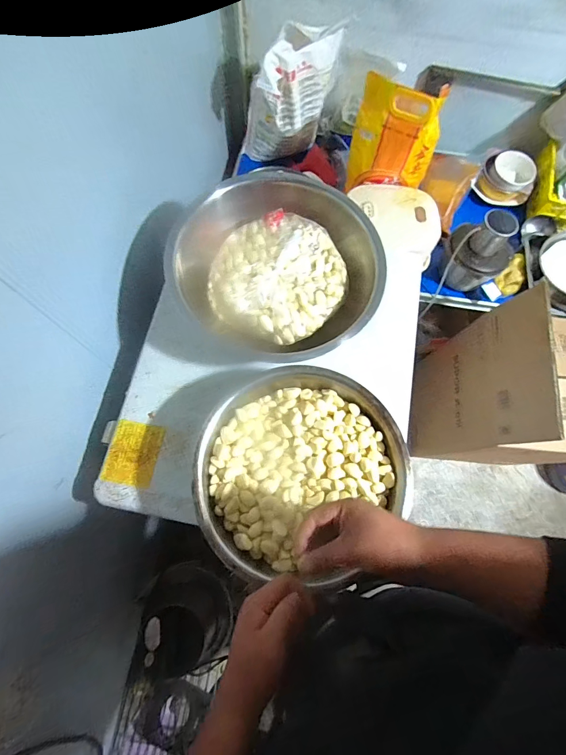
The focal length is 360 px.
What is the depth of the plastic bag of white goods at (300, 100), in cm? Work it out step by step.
Opposite edges: (303, 25), (268, 162)
Physical size ~ 41.1 cm
Size in pixels = sqrt((303 - 268)**2 + (162 - 25)**2) = 141 px
Depth = focal length * physical size / size in pixels = 360 * 41.1 / 141 = 104.9 cm
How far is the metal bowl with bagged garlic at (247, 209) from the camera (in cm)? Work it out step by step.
Opposite edges: (164, 266), (387, 266)
Physical size ~ 42.1 cm
Size in pixels = 387 - 164 = 223 px
Depth = focal length * physical size / size in pixels = 360 * 42.1 / 223 = 68.0 cm
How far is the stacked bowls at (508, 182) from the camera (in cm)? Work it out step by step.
Opposite edges: (472, 182), (535, 182)
Physical size ~ 20.6 cm
Size in pixels = 535 - 472 = 63 px
Depth = focal length * physical size / size in pixels = 360 * 20.6 / 63 = 117.7 cm
